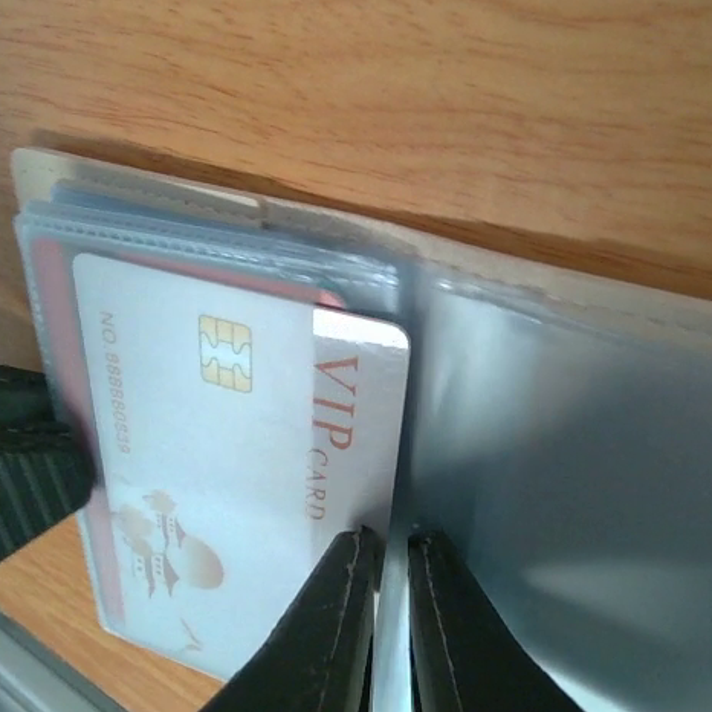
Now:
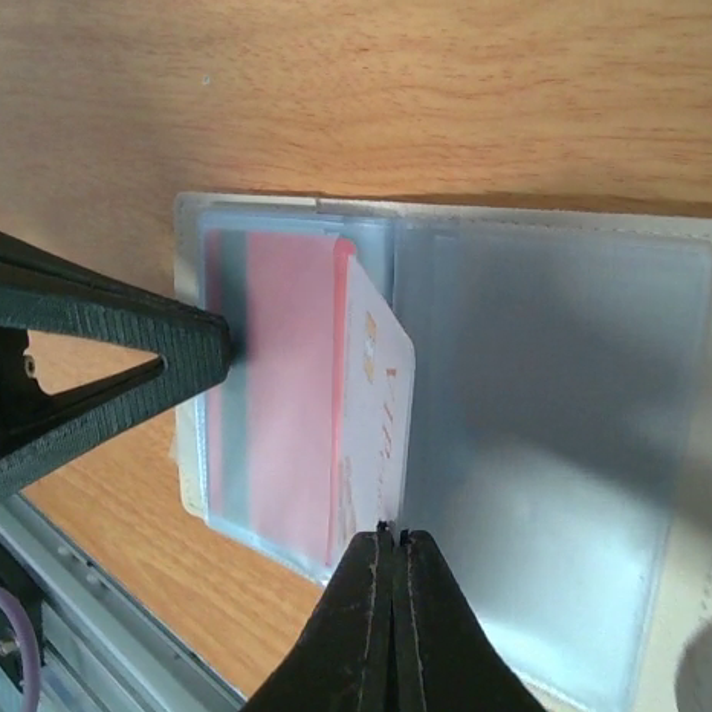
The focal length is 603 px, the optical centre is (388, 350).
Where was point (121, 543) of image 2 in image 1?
[22, 592]
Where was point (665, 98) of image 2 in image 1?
out of view
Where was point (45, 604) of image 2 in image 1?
out of view
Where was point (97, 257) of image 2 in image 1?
out of view
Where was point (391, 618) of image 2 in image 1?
on the gripper
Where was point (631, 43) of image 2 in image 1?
out of view
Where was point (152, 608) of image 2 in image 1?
[74, 666]
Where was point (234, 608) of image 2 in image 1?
[183, 687]
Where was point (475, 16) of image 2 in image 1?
out of view
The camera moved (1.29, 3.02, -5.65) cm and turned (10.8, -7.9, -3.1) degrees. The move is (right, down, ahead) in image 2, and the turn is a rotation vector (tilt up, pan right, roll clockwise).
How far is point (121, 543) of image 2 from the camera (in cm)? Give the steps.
In image 1: (22, 592)
Lens distortion: small
Corrected for the turn = (22, 592) rotated by (-10.8, 7.9, 3.1) degrees = (85, 692)
Shift in y = 692 − 543 = 149 px
Pixels from centre = 692 − 350 = 342 px
Depth = (focal length × move down − pixels from centre × move ahead) / shift = (603 × 3.02 − 342 × (-5.65)) / 149 = (1821.06 − (-1932.3)) / 149 = 3753.36 / 149 = 25.2 cm
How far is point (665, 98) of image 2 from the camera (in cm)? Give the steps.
In image 1: out of view, so can't triangulate
Depth ≈ 9.9 cm
